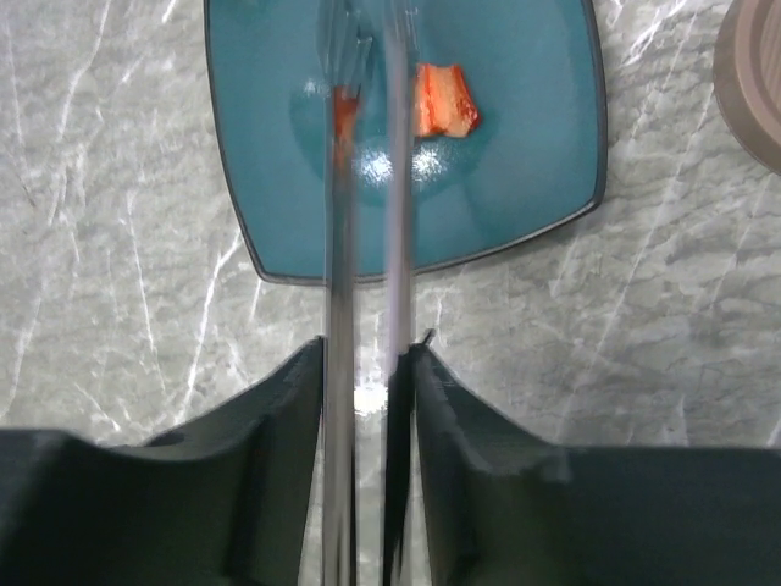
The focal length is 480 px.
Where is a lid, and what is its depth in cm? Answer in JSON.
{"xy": [747, 60], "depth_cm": 18.8}
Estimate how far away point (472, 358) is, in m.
0.239
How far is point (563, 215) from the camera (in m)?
0.203
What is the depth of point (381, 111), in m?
0.233
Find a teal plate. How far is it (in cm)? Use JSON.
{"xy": [494, 188], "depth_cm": 21.8}
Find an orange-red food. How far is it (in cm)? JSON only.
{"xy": [446, 106], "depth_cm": 22.1}
